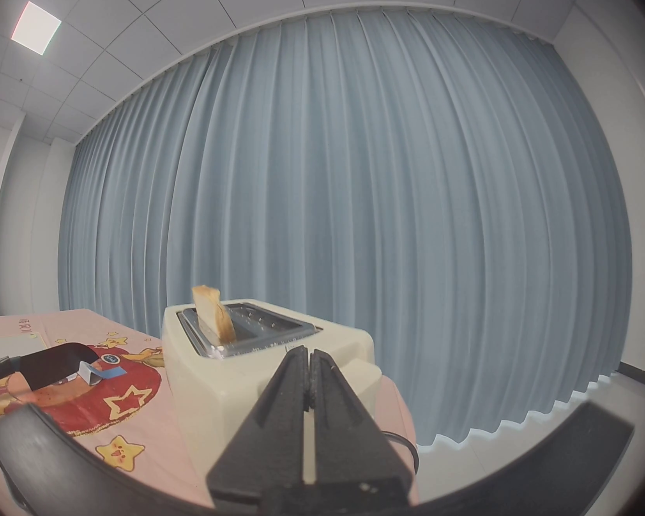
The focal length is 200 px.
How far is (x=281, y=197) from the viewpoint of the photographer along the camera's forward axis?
91.1 centimetres

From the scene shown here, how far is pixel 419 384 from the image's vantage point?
2.619 feet

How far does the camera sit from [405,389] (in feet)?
2.648

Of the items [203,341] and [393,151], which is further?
[393,151]

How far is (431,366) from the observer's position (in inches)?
31.06

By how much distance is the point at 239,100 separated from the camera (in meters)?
0.950

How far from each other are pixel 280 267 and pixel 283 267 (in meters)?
0.018

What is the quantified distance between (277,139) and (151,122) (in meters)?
1.350

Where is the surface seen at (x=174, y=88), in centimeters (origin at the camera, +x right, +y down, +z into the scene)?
(-126.5, -146.1, 112.9)

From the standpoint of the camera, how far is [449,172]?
2.568ft

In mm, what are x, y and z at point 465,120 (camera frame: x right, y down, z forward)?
(715, -662, 746)

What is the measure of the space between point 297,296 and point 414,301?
499mm

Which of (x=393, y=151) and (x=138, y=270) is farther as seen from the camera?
(x=138, y=270)

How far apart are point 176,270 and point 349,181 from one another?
1030mm

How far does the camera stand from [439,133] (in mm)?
783

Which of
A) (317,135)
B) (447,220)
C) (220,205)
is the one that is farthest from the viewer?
(220,205)

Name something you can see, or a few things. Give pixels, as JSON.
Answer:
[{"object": "toaster", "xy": [193, 392]}]

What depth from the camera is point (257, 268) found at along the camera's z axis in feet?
2.962
